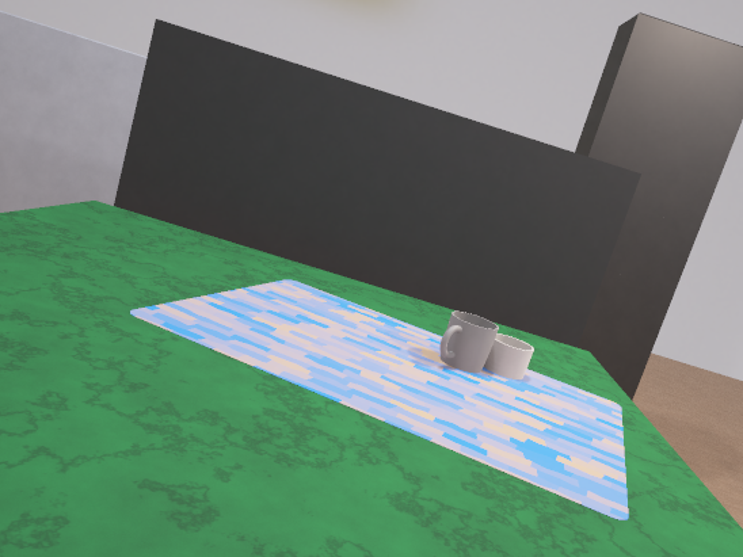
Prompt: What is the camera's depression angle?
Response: around 11 deg

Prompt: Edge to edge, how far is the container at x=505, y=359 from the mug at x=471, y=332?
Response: around 0.8 cm

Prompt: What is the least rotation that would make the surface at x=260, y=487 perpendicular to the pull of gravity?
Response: around 0 deg

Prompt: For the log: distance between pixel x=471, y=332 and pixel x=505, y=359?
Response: around 8.3 cm

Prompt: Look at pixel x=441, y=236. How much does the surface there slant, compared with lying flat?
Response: around 90 deg

